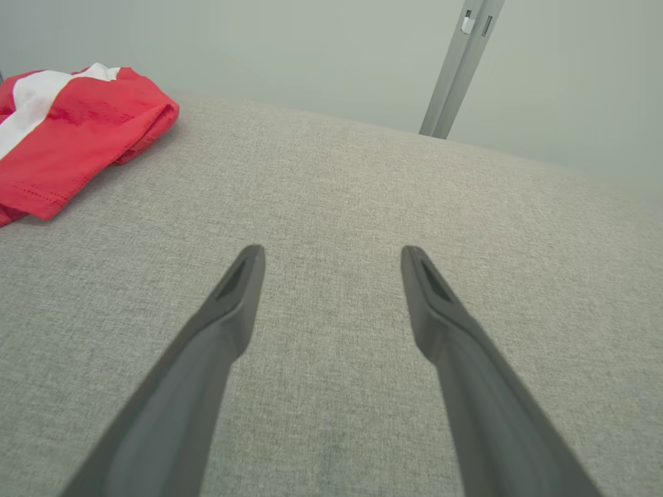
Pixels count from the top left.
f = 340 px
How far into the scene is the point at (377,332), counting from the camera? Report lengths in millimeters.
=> Approximately 197 millimeters.
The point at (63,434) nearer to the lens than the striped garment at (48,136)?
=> Yep.
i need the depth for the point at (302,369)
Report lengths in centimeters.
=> Approximately 17.7 centimeters.
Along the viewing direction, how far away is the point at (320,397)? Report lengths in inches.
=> Approximately 6.7 inches.
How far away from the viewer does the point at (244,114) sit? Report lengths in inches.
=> Approximately 14.9 inches.
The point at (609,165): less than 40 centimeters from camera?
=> Nope.
